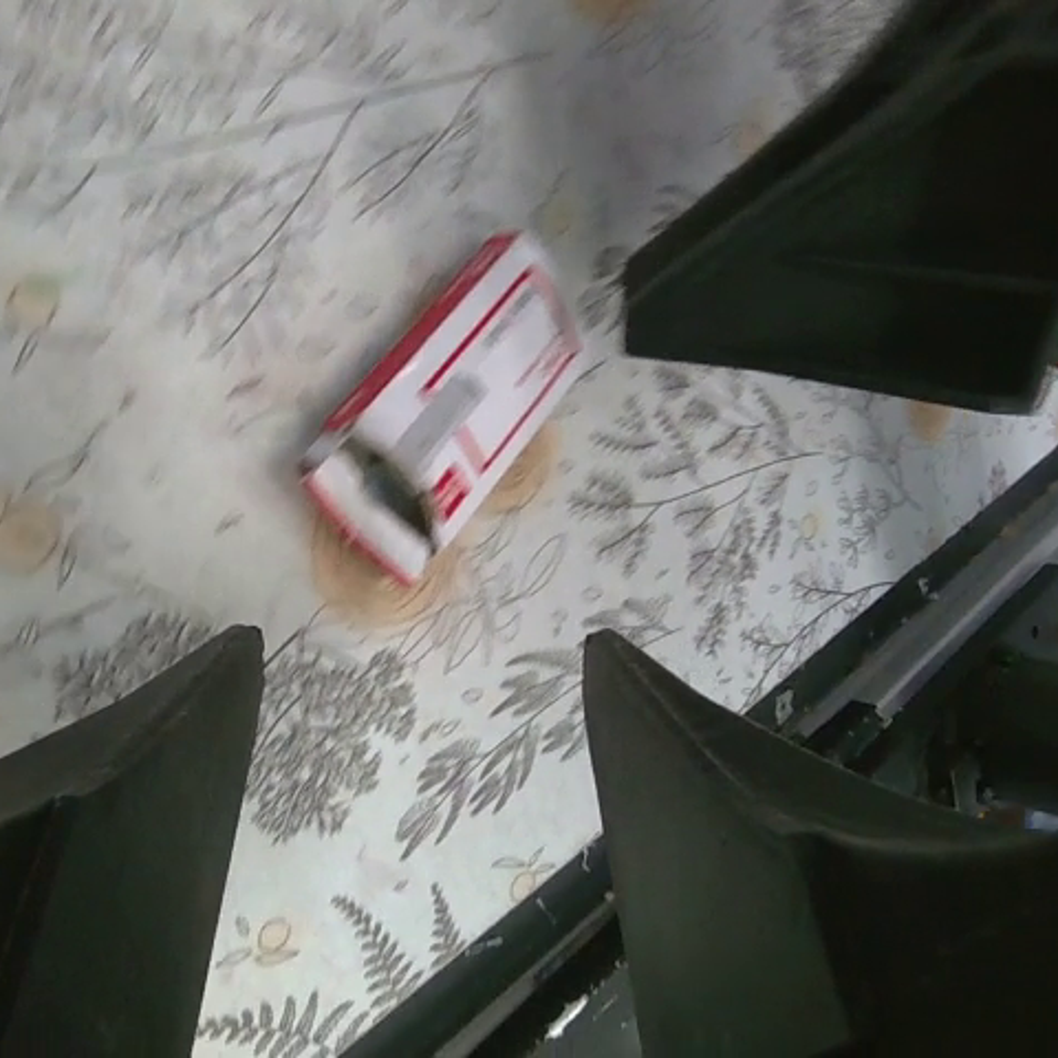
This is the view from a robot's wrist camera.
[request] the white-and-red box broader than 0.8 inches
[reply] yep
